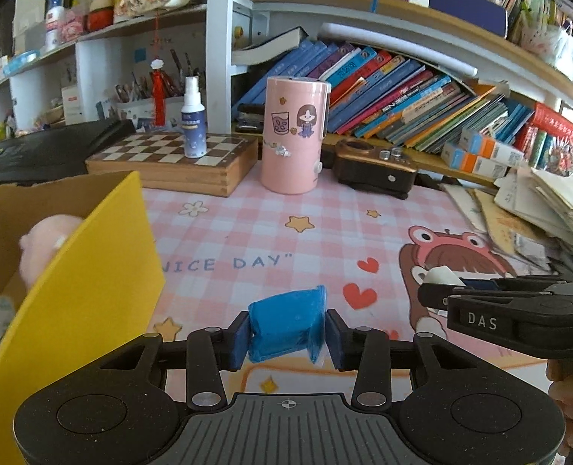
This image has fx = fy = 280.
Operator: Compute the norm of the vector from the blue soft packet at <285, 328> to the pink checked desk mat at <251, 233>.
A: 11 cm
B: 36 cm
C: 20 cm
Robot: C
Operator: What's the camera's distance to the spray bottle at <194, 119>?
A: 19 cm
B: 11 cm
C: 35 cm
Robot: C
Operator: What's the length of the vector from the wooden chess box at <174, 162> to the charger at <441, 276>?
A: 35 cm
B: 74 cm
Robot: A
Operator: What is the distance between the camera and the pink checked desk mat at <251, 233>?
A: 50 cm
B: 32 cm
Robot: B
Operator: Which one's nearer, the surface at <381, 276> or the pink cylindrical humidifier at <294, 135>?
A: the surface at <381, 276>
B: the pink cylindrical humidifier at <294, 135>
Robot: A
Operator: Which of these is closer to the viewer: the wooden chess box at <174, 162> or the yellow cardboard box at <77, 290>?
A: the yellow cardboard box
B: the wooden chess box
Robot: A
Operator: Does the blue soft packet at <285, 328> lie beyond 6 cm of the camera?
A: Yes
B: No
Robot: A
